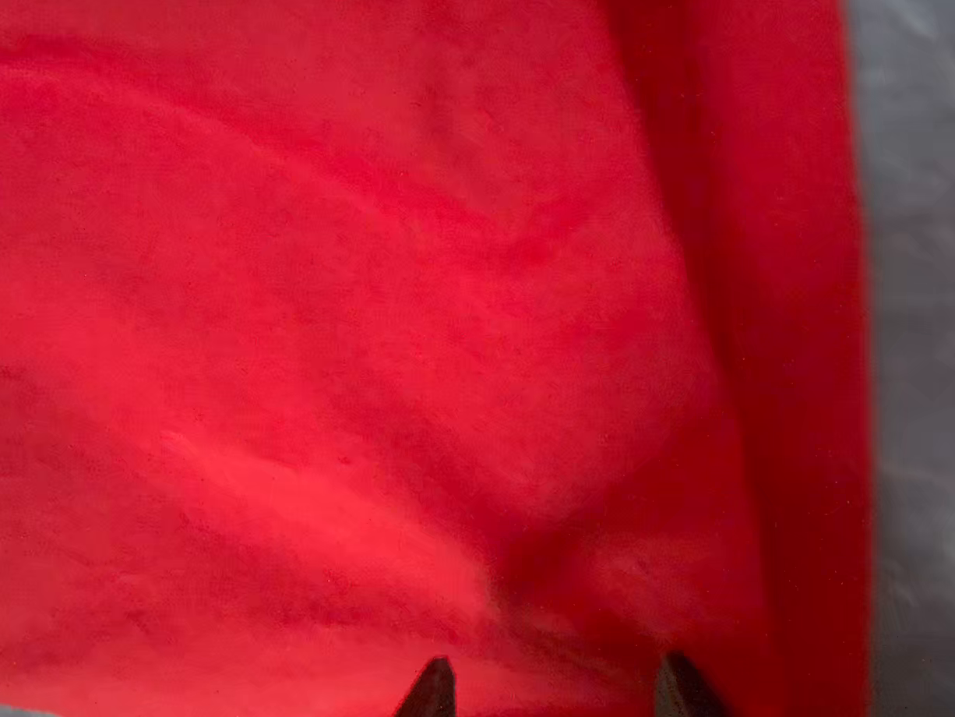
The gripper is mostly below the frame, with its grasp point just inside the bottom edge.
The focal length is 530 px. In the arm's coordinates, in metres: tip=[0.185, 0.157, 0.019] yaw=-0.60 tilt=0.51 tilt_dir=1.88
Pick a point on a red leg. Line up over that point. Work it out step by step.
Red leg: at (297, 339)
Spot straight below the gripper: (563, 653)
Gap right in the picture ≈ -0.053 m
Gap up in the picture ≈ 0.057 m
Picture right, in the arm's axes = (cos(yaw), sin(yaw)) = (cos(-0.60), sin(-0.60)) = (0.825, -0.565)
Picture up, in the arm's axes = (-sin(yaw), cos(yaw)) = (0.565, 0.825)
Move = gap right · picture right + gap up · picture up = -0.053 · (0.825, -0.565) + 0.057 · (0.565, 0.825) = (-0.012, 0.077) m
New position = tip + move = (0.185, 0.157) + (-0.012, 0.077) = (0.173, 0.234) m
Length of the move = √((-0.012)² + 0.077²) = 0.078 m
Lined up to begin with (within 0.02 m)? 0.078 ≥ 0.02, so no
